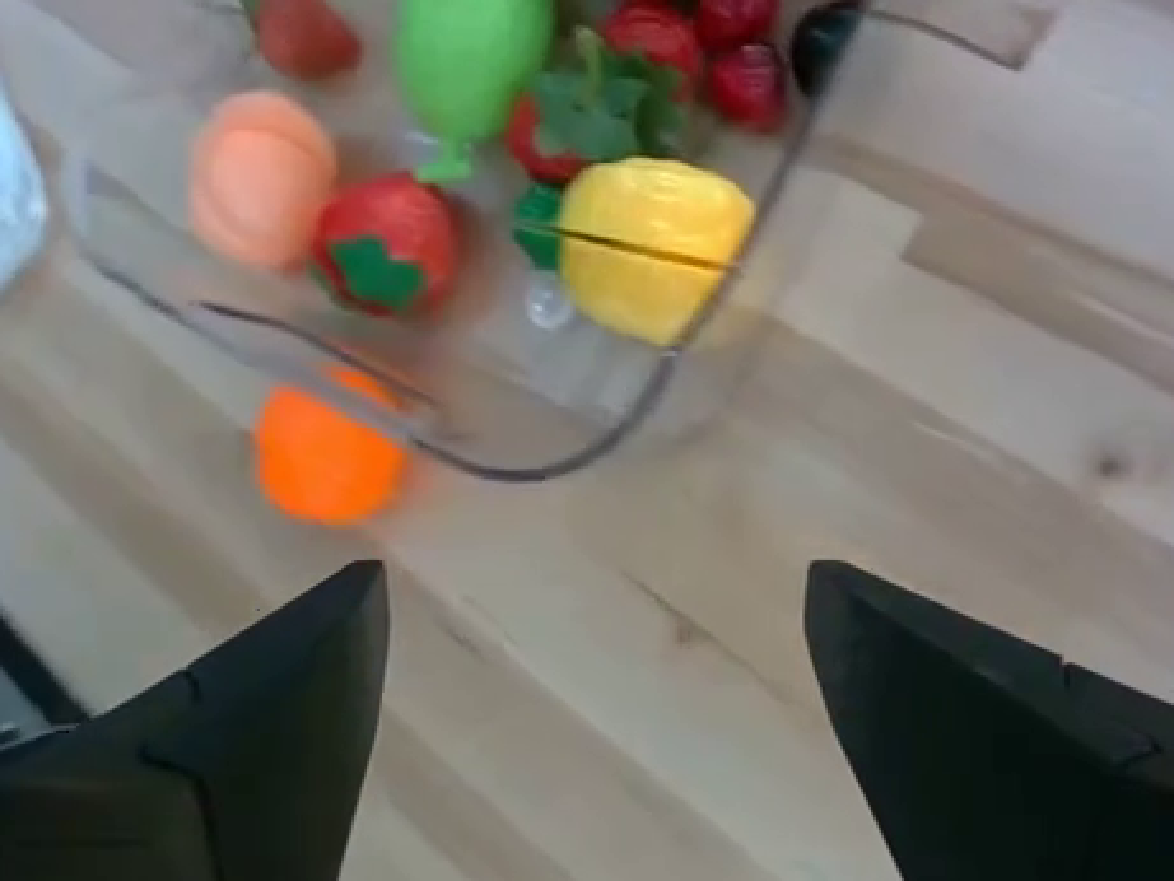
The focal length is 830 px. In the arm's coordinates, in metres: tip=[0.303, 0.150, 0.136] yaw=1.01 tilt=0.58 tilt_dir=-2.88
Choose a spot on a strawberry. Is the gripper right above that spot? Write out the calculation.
Strawberry: pixel (744, 72)
Where the gripper would land: (795, 537)
Offset right in the picture ≈ -0.010 m
Offset up in the picture ≈ 0.128 m
Picture right, in the arm's axes = (cos(yaw), sin(yaw)) = (cos(1.01), sin(1.01)) = (0.532, 0.847)
Picture up, in the arm's axes = (-sin(yaw), cos(yaw)) = (-0.847, 0.532)
Move = offset right × picture right + offset up × picture up = -0.010 × (0.532, 0.847) + 0.128 × (-0.847, 0.532) = (-0.114, 0.060) m
Target = tip + move = (0.303, 0.150) + (-0.114, 0.060) = (0.189, 0.210) m
Distance to move = √((-0.114)² + 0.060²) = 0.129 m
Lined up (within 0.02 m)? 0.129 ≥ 0.02, so no
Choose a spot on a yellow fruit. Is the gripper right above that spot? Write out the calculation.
Yellow fruit: pixel (650, 204)
Where the gripper would land: (795, 537)
Offset right in the picture ≈ -0.028 m
Offset up in the picture ≈ 0.085 m
Picture right, in the arm's axes = (cos(yaw), sin(yaw)) = (cos(1.01), sin(1.01)) = (0.532, 0.847)
Picture up, in the arm's axes = (-sin(yaw), cos(yaw)) = (-0.847, 0.532)
Move = offset right × picture right + offset up × picture up = -0.028 × (0.532, 0.847) + 0.085 × (-0.847, 0.532) = (-0.087, 0.022) m
Target = tip + move = (0.303, 0.150) + (-0.087, 0.022) = (0.216, 0.172) m
Distance to move = √((-0.087)² + 0.022²) = 0.090 m
Lined up (within 0.02 m)? 0.090 ≥ 0.02, so no
